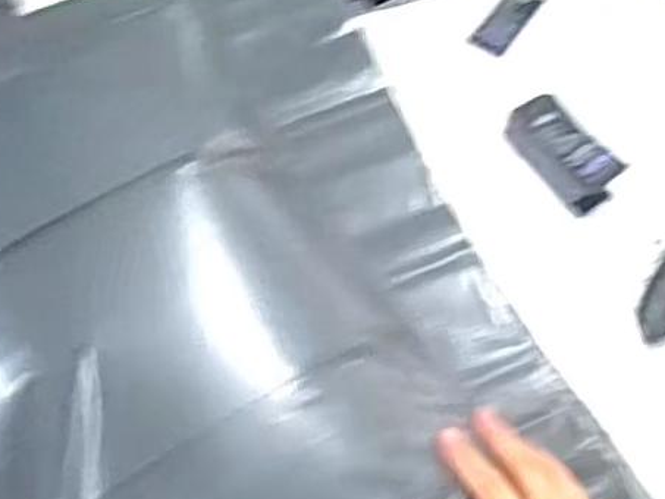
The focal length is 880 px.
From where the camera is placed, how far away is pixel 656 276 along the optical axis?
26.07 inches

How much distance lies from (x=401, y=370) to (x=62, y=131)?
0.310 metres

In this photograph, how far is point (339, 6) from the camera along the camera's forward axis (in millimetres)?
779

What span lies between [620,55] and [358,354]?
0.401 meters

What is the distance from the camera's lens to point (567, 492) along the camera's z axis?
0.489 m

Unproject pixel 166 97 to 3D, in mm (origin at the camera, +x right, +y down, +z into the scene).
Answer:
(-123, -113, 672)

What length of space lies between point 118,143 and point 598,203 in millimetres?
374

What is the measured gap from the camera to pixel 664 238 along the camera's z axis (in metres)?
0.686

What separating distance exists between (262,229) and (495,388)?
0.619ft

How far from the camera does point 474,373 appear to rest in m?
0.584

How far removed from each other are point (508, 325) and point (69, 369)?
0.967 ft

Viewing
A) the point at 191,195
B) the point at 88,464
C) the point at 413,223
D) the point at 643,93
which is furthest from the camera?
the point at 643,93

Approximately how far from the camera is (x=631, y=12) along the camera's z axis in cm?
78.7

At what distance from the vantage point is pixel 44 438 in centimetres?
50.1

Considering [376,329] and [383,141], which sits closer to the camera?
[376,329]

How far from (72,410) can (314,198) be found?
21.9 cm

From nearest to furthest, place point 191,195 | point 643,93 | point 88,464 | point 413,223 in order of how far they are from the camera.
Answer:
point 88,464 < point 191,195 < point 413,223 < point 643,93

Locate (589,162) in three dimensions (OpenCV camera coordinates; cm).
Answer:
(20.3, -6.9, 68.2)

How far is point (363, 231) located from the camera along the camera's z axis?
0.639 meters

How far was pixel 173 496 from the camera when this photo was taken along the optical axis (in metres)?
0.483

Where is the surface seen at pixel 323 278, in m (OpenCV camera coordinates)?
(-0.005, 0.019, 0.585)

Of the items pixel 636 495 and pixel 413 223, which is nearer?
pixel 636 495

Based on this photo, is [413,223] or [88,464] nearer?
[88,464]
